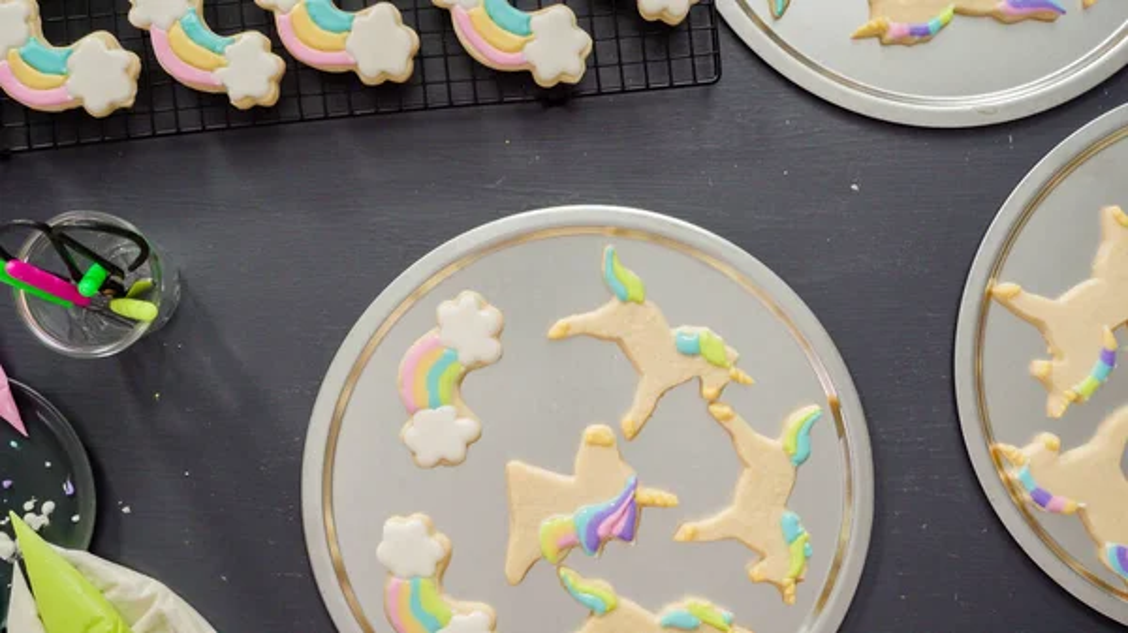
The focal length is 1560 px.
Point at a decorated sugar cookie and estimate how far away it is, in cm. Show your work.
Position in the image: (1080, 320)
Opposite edges: (1048, 412), (1119, 207)
Span in pixels = sqrt((1119 - 1048)^2 + (412 - 207)^2) = 217 px
Actual span ≈ 12.0 cm
Depth = focal length * actual span / span in pixels = 1560 * 12.0 / 217 = 86.3 cm
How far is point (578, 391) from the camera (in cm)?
86.1
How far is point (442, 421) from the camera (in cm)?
85.2
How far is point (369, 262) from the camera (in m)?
0.870
